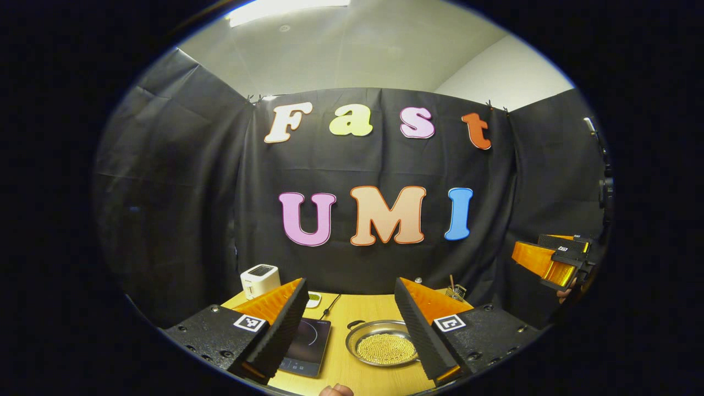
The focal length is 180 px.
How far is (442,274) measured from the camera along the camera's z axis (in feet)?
2.436

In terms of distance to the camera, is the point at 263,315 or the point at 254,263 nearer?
the point at 263,315

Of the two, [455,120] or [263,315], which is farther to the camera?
[455,120]

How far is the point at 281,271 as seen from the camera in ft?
2.691

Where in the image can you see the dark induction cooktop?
(308, 347)

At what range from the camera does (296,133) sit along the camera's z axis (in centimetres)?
85.8

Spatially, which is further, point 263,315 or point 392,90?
point 392,90

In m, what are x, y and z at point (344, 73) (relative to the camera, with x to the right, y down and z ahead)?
(-0.074, -1.405, 1.269)

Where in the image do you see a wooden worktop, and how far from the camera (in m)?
(352,308), 0.651 m

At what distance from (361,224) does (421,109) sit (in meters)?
0.758

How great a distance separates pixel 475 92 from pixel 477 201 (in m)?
0.911

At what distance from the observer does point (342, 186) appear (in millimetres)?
799

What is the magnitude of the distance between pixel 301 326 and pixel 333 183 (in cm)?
69.6

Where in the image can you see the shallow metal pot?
[383,343]

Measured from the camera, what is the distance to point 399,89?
805 millimetres

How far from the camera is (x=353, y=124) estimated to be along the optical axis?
32.06 inches

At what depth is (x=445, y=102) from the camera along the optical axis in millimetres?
753

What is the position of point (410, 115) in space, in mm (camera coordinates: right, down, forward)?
(305, -515, 780)

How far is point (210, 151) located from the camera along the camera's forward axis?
680 mm

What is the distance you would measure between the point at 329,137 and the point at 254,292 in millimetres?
900
